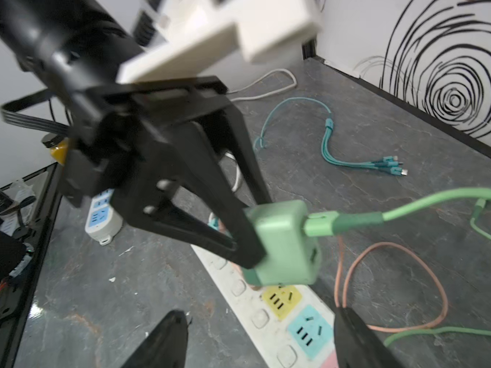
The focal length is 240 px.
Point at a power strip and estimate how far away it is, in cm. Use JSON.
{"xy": [287, 320], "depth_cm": 25.2}
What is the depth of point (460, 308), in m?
0.25
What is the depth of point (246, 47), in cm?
9.5
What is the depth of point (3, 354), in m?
0.34
